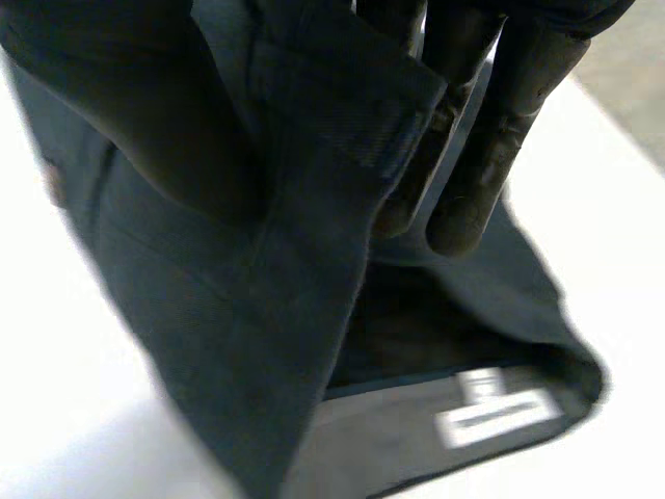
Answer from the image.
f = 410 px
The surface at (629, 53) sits 0.610 meters from the camera.
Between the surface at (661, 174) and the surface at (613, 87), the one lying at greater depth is the surface at (613, 87).
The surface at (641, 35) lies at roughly 0.595 meters from the camera.
